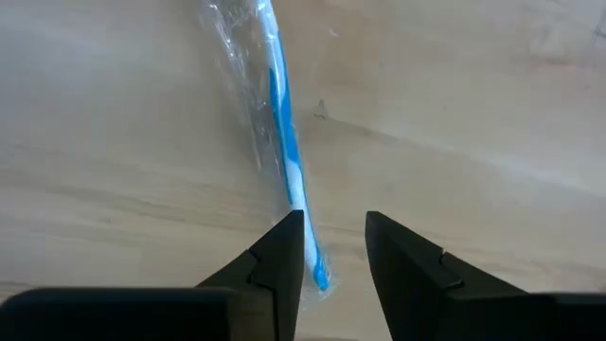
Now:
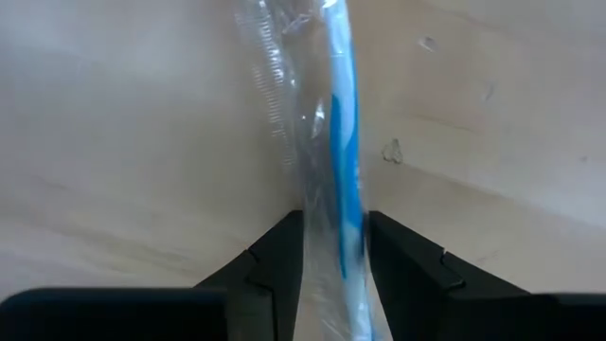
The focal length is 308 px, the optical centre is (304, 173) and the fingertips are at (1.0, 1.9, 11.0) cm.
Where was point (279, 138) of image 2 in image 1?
[234, 102]
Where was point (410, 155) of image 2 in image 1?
[333, 111]
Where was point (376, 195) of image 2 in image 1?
[311, 145]
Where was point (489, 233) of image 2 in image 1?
[390, 165]
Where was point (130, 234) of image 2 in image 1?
[123, 188]
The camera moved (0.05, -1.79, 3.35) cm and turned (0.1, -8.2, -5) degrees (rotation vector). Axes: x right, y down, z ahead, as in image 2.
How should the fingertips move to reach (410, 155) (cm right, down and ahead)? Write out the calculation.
Match in image 1: (333, 111)
Lens distortion: small
Without the rotation = (333, 111) rotated by (-0.1, 8.2, 5) degrees = (384, 115)
Parallax in y = 115 - 155 = -40 px
Pixels from centre = 115 - 173 = -58 px
Depth = (focal length × move down - pixels from centre × move ahead) / parallax = (308 × (-1.79) - (-58) × 3.35) / (-40) = (-551.32 - (-194.3)) / (-40) = -357.02 / (-40) = 8.9 cm
Right of the camera = (x - centre x) × depth / focal length = (410 - 304) × 8.9 / 308 = 3.1 cm
Down from the camera = (y - centre y) × depth / focal length = (155 - 173) × 8.9 / 308 = -0.5 cm
Offset = (right, down, depth) - fingertips = (3.1, -0.5, 8.9) - (1.0, 1.9, 11.0) = (2.1, -2.4, -2.1) cm
Is that point where the fingertips would close? no
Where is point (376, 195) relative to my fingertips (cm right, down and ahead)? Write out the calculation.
Match in image 1: (311, 145)
Lens distortion: small
Without the rotation = (311, 145) rotated by (-0.1, 8.2, 5) degrees = (358, 148)
Parallax in y = 148 - 195 = -47 px
Pixels from centre = 148 - 173 = -25 px
Depth = (focal length × move down - pixels from centre × move ahead) / parallax = (308 × (-1.79) - (-25) × 3.35) / (-47) = (-551.32 - (-83.75)) / (-47) = -467.57 / (-47) = 9.9 cm
Right of the camera = (x - centre x) × depth / focal length = (376 - 304) × 9.9 / 308 = 2.3 cm
Down from the camera = (y - centre y) × depth / focal length = (195 - 173) × 9.9 / 308 = 0.7 cm
Offset = (right, down, depth) - fingertips = (2.3, 0.7, 9.9) - (1.0, 1.9, 11.0) = (1.3, -1.2, -1.1) cm
Is that point where the fingertips would close? maybe
